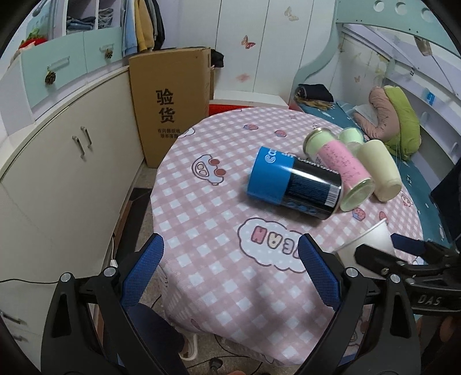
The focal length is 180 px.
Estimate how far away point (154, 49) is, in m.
0.974
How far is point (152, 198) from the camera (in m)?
0.220
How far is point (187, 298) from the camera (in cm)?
14.4
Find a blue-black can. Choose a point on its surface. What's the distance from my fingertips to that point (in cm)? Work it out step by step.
Where the fingertips would meet: pixel (230, 231), depth ≈ 13.1 cm
Blue-black can: pixel (282, 178), depth ≈ 18.6 cm
Forward = object depth - fingertip depth = 18.6 - 13.1 = 5.5 cm
Right of the fingertips ≈ 5.6 cm
Down from the fingertips ≈ -4.2 cm
Straight-line distance = √(forward² + right² + down²) = √(5.5² + 5.6² + (-4.2)²) = 8.9 cm
